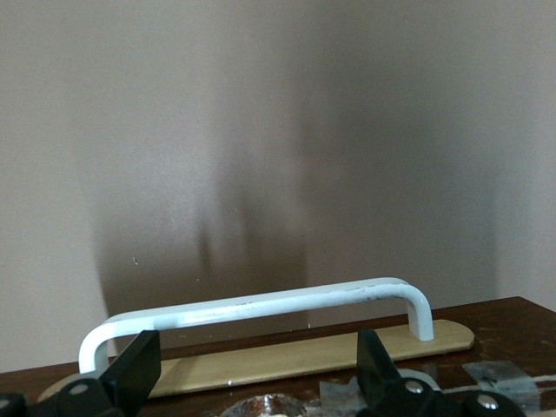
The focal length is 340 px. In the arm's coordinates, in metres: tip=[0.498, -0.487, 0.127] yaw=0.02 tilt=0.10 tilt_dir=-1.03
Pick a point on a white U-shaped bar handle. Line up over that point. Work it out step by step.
White U-shaped bar handle: at (260, 306)
Spot straight below the gripper: (261, 256)
Error right in the picture ≈ 0.001 m
Error up in the picture ≈ 0.019 m, ignoring height (the point only appears below the landing spot because of the viewpoint)
Picture right, in the arm's axes = (cos(yaw), sin(yaw)) = (cos(0.02), sin(0.02)) = (1.000, 0.020)
Picture up, in the arm's axes = (-sin(yaw), cos(yaw)) = (-0.020, 1.000)
Move = error right × picture right + error up × picture up = 0.001 × (1.000, 0.020) + 0.019 × (-0.020, 1.000) = (0.001, 0.019) m
Target = tip + move = (0.498, -0.487) + (0.001, 0.019) = (0.499, -0.468) m
Length of the move = √(0.001² + 0.019²) = 0.019 m
Lined up to begin with (within 0.02 m)? 0.019 < 0.02, so yes
